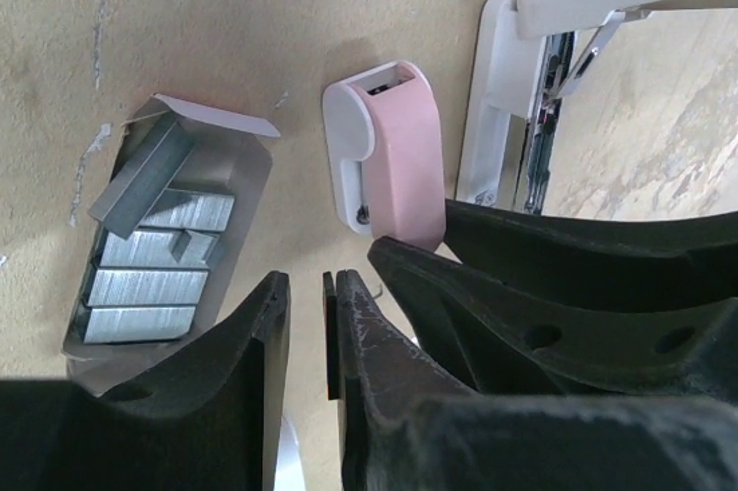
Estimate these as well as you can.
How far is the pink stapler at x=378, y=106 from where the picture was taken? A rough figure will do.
About 17 centimeters from the camera.
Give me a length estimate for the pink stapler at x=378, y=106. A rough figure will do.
Somewhere around 5 centimeters.
